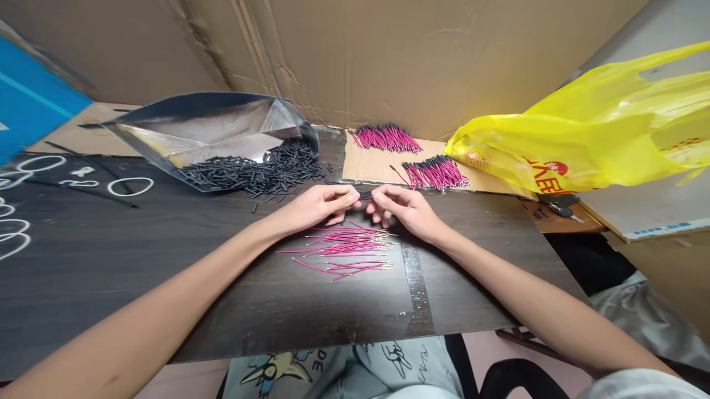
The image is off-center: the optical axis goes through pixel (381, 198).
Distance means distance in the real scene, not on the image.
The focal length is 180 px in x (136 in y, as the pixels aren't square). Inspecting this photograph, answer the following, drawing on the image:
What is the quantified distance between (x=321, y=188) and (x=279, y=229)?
8.2 centimetres

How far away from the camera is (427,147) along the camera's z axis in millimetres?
438

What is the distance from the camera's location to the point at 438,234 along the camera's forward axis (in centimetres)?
22.9

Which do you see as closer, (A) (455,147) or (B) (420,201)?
(B) (420,201)

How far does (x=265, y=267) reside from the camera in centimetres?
22.1

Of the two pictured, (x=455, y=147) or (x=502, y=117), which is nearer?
(x=502, y=117)

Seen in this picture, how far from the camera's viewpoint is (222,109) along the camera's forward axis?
256mm

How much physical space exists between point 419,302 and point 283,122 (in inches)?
17.17

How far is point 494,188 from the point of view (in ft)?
1.23

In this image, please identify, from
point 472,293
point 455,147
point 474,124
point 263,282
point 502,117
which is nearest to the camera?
point 263,282

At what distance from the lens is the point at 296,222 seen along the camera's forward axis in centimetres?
20.3

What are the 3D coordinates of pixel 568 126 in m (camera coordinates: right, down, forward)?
(0.234, -0.120, 0.220)

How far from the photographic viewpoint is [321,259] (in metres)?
0.23

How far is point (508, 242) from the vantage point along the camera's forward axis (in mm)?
299

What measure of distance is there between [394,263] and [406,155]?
297 millimetres

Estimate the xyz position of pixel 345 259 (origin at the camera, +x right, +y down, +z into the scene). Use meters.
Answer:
(-0.050, 0.111, 0.240)

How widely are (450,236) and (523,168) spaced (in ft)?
0.88

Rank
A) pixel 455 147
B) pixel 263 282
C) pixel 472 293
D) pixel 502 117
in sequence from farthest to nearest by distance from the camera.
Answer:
pixel 455 147, pixel 502 117, pixel 472 293, pixel 263 282

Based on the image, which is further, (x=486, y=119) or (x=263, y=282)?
(x=486, y=119)

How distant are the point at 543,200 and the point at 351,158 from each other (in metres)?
0.46

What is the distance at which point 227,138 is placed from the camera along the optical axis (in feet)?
0.95

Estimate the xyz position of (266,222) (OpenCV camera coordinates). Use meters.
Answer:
(-0.133, 0.037, 0.201)

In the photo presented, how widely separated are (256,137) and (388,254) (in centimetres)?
35.2
